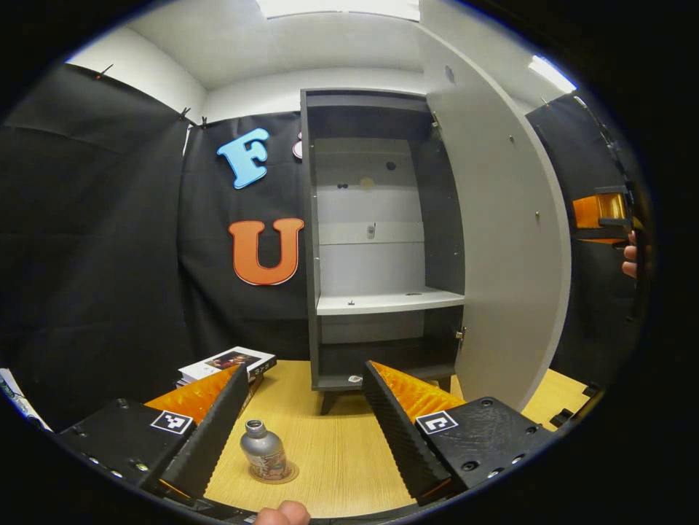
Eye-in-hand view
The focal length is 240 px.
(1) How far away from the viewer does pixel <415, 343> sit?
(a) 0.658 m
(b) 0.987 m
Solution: a
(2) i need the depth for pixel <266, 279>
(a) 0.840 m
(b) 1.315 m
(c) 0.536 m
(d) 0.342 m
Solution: a
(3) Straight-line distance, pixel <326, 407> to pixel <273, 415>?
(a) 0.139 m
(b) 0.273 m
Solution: a
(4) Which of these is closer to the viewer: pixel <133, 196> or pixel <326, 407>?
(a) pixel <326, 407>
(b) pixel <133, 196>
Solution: a
